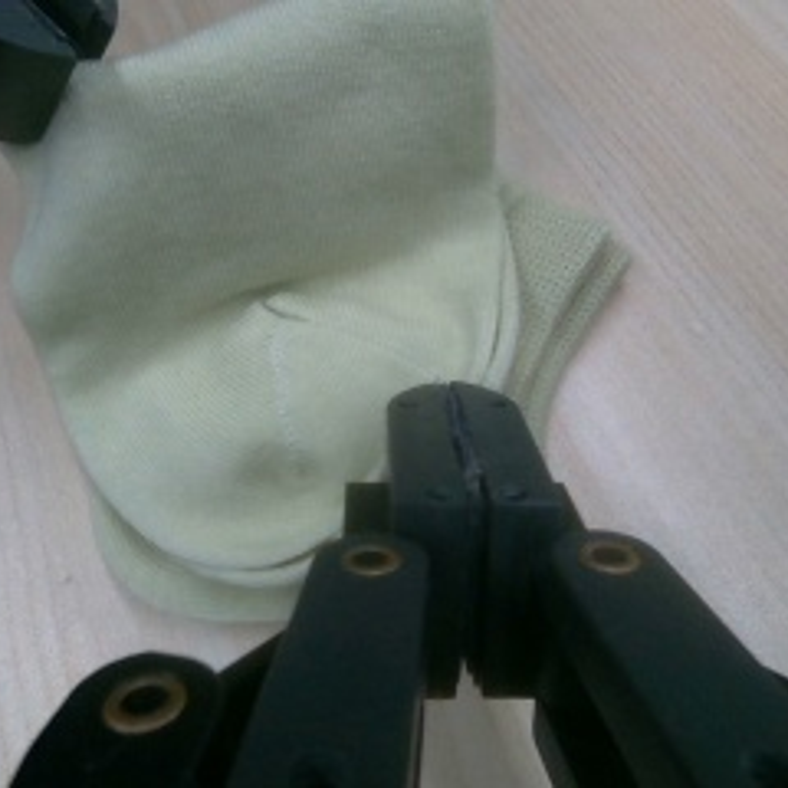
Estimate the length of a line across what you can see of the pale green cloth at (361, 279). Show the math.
Real size ≈ 9.9 cm
Edge pixels: (53, 386), (562, 211)
Size in the image = √((562 - 53)² + (386 - 211)²) = 538 px
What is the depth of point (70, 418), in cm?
12.6
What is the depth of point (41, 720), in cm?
11.5
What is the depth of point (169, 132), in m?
0.102
